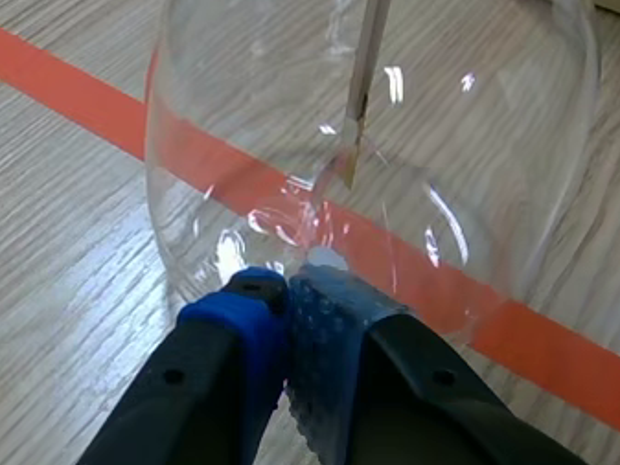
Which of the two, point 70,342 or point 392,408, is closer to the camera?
point 392,408

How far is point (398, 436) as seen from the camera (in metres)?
0.094

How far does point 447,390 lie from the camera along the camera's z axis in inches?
3.55

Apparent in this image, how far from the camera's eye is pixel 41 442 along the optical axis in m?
0.158

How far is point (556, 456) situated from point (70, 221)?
0.509 feet

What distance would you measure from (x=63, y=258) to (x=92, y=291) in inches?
0.57

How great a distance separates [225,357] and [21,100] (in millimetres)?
168

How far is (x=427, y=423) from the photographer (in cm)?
8.8

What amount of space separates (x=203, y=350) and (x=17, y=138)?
5.88 inches

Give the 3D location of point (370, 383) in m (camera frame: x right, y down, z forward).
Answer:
(0.008, 0.021, 0.102)

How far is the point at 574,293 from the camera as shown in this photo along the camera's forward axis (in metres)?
0.198

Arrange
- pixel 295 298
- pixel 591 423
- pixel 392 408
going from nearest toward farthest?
pixel 392 408, pixel 295 298, pixel 591 423

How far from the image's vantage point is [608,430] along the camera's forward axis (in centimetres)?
17.3

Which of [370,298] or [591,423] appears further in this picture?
[591,423]

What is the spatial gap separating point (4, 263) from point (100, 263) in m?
0.026

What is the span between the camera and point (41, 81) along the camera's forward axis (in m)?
0.235

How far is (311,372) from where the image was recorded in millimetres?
119

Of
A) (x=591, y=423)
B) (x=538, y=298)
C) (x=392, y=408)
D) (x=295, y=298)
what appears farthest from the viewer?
(x=538, y=298)

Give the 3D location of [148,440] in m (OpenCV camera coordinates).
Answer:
(-0.018, 0.023, 0.076)

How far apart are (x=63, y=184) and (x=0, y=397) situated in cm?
6.9

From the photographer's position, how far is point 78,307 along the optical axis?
0.181 meters

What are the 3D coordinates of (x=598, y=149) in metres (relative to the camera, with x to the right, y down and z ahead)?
(0.089, -0.025, 0.235)
